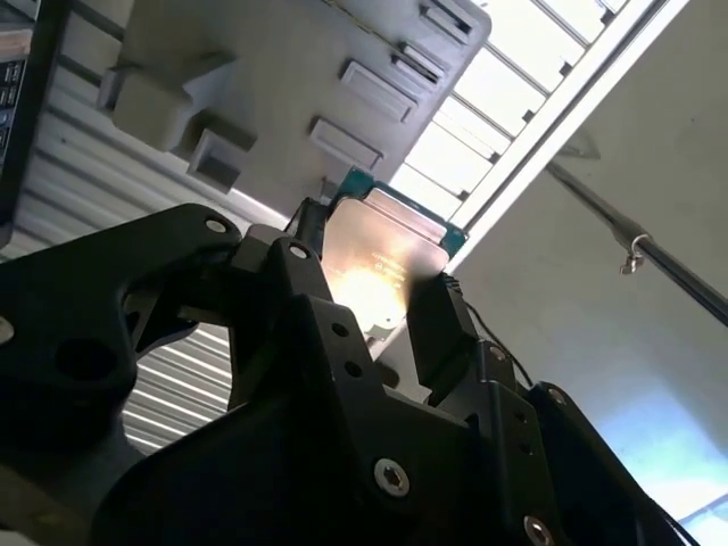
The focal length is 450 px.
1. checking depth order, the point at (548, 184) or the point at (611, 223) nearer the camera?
The point at (611, 223)
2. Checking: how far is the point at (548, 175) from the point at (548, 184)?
Approx. 27 mm
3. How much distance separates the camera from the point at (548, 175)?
Approx. 1247 mm
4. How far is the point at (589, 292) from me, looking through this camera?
Approx. 1460 mm
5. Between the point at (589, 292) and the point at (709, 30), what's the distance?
Approx. 762 mm
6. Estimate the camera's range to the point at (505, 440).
Approx. 81 mm
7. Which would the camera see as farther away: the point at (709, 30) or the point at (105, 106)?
The point at (709, 30)
